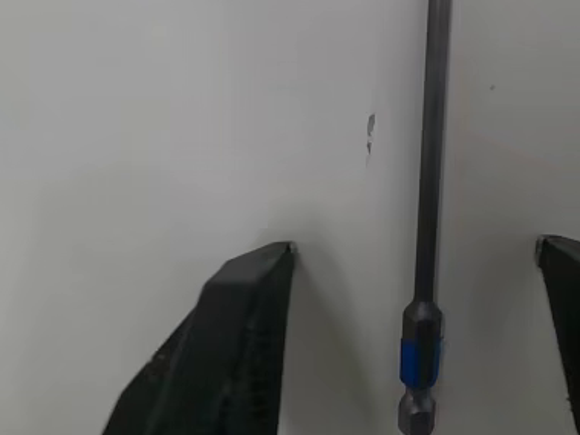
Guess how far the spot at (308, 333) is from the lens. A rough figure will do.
0.10 m
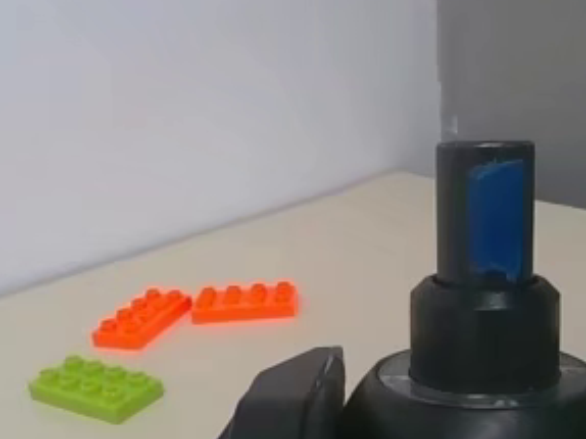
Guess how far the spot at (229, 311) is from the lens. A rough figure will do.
0.51 m
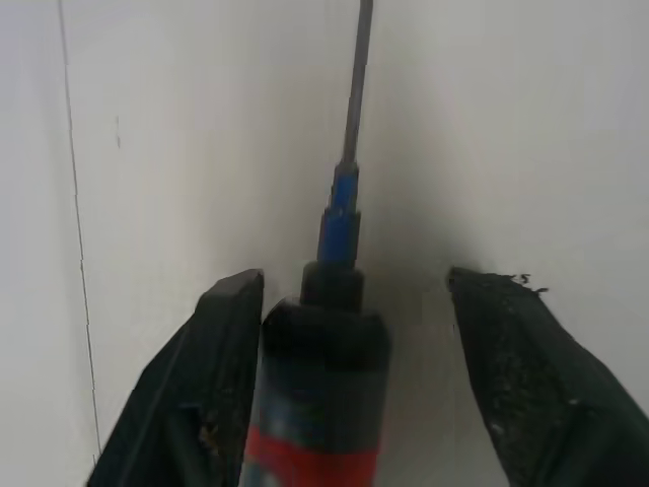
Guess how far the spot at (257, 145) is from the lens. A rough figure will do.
0.12 m
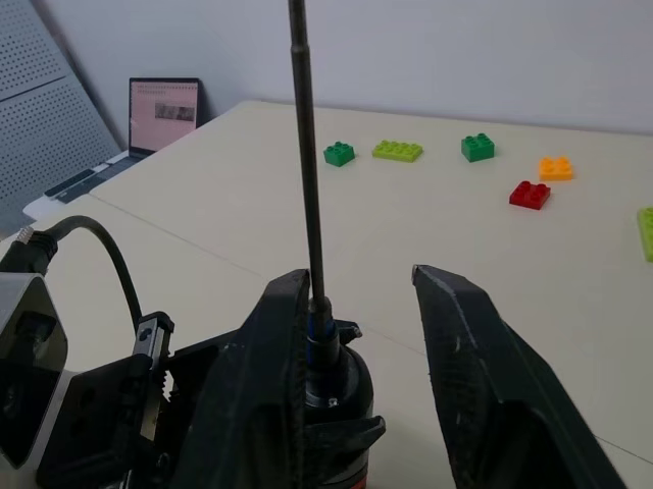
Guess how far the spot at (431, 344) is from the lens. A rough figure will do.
0.09 m
